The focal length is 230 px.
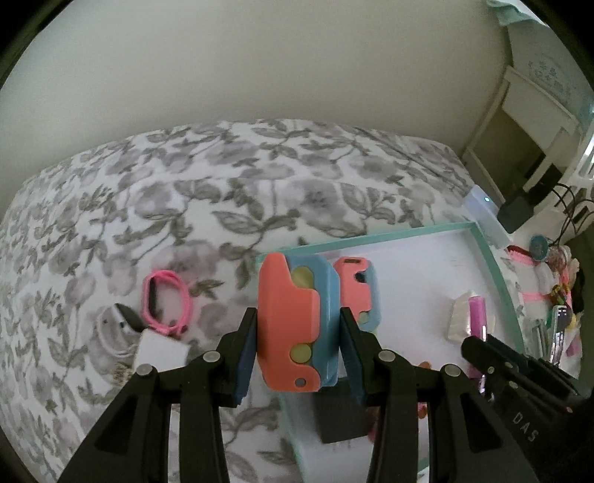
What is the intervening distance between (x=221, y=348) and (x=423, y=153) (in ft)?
1.475

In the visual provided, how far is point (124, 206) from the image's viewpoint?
0.244 meters

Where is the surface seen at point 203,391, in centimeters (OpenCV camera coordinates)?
(-2.9, 4.3, 5.9)

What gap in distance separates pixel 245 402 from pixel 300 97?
0.464 meters

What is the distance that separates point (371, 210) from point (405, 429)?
0.831 ft

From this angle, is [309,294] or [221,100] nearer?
[309,294]

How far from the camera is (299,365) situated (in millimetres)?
97

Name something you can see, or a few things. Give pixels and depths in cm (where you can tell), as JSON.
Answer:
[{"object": "teal-rimmed tray", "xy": [371, 239], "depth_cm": 21.7}, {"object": "purple tube", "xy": [477, 315], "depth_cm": 12.9}, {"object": "orange-and-blue toy", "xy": [297, 327], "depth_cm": 10.0}, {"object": "white block", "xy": [161, 349], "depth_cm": 14.8}, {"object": "pink band", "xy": [165, 301]}, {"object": "flowered bedspread", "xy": [222, 178], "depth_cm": 25.7}]

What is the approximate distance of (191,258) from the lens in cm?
21.8

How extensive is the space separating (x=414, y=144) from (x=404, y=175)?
129mm

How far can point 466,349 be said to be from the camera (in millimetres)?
123

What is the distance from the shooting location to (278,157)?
0.301 metres

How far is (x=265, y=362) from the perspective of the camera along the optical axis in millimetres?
99

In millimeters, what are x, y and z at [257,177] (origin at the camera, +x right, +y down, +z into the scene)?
(-49, -99, 278)

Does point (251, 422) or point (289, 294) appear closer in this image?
point (289, 294)

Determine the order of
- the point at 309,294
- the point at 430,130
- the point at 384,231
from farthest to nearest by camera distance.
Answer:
the point at 430,130 → the point at 384,231 → the point at 309,294

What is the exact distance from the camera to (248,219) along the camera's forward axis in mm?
246

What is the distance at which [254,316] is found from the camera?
0.348 feet
